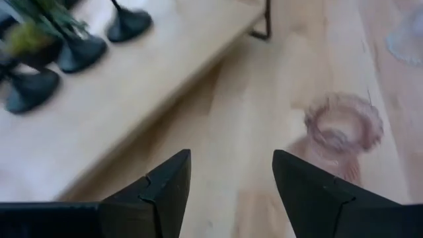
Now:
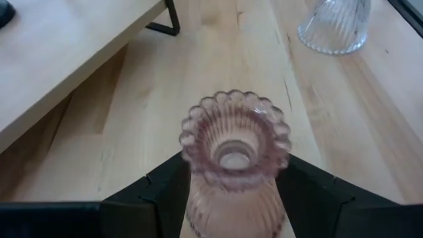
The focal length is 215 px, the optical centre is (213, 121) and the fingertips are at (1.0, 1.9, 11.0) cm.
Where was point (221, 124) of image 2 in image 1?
[327, 115]
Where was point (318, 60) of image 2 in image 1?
[406, 71]
